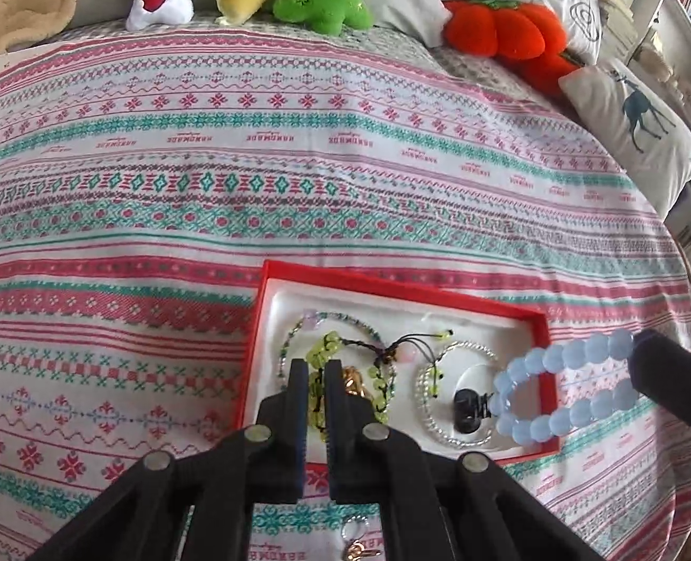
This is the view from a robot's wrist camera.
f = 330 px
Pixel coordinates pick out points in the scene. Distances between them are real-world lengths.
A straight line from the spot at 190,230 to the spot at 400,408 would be 16 centimeters long.
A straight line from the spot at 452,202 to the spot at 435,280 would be 10 centimeters long.
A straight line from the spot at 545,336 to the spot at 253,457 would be 19 centimeters long.
